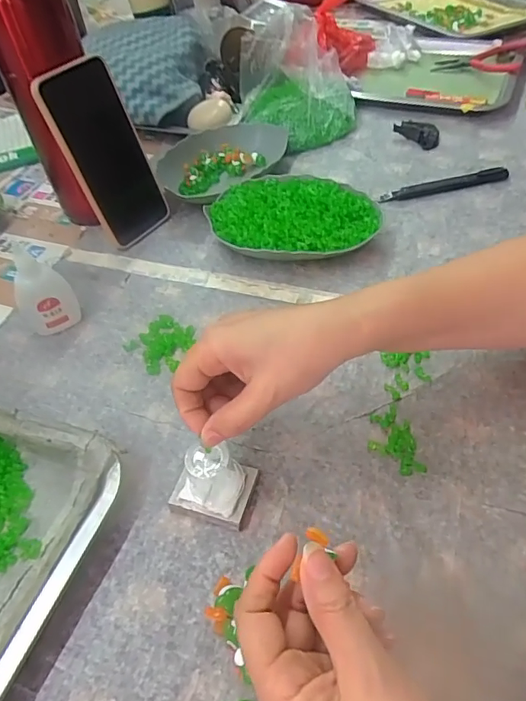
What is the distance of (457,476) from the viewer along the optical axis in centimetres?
32.7

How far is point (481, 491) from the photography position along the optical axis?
0.319m

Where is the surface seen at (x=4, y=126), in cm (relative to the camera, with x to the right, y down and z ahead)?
(-36.0, -31.1, 68.7)

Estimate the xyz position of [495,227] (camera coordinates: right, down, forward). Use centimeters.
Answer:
(22.8, -12.0, 48.3)

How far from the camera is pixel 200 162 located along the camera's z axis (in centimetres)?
58.4

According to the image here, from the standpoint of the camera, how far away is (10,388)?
1.322ft

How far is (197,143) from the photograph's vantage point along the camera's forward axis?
1.930 ft

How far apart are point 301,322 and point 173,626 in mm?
189

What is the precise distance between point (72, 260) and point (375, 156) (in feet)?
1.189

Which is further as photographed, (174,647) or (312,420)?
(312,420)

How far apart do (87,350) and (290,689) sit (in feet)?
1.030

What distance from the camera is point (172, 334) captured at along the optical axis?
426mm

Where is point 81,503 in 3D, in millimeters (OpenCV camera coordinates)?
(-119, 100, 323)

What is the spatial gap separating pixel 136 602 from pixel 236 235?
311 mm

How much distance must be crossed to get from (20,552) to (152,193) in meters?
0.365

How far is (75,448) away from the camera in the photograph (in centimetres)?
33.9

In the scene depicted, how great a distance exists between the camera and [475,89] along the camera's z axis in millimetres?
669

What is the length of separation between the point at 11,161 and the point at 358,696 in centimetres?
68.3

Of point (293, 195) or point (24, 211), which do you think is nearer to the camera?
point (293, 195)

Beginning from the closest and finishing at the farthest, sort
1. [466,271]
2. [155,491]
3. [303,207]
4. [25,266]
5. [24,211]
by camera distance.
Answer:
1. [466,271]
2. [155,491]
3. [25,266]
4. [303,207]
5. [24,211]

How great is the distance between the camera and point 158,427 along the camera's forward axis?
0.371m

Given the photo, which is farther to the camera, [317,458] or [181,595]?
[317,458]

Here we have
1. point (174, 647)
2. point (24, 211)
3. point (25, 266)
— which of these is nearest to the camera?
point (174, 647)
